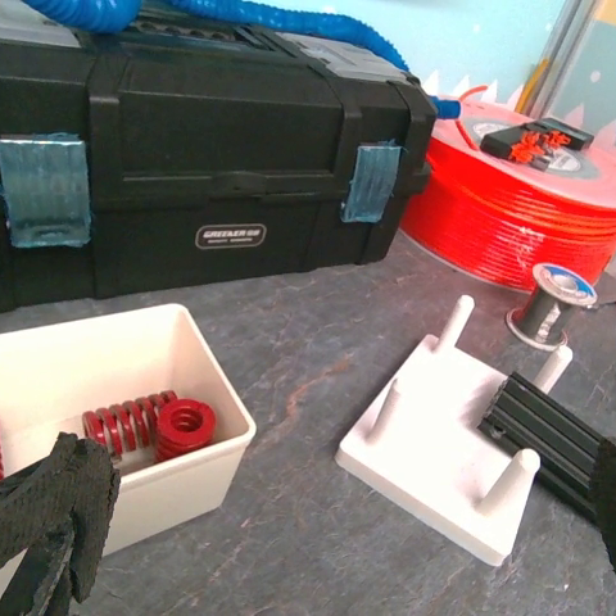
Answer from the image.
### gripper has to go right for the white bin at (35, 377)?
no

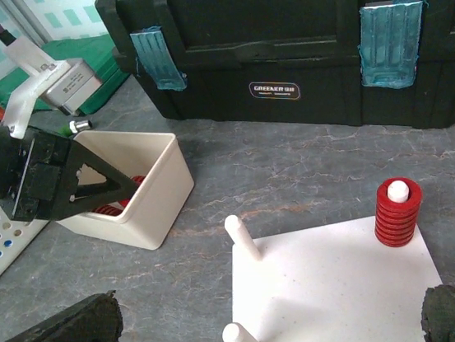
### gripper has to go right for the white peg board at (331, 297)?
yes

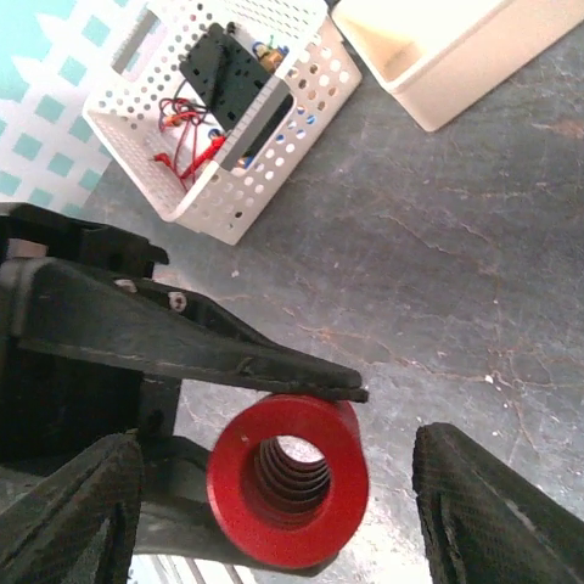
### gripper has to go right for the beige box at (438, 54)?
yes

